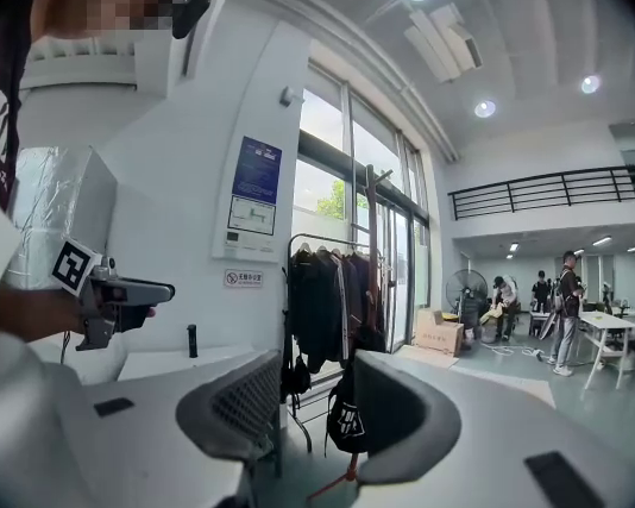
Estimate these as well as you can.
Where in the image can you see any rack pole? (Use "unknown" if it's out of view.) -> 371,261
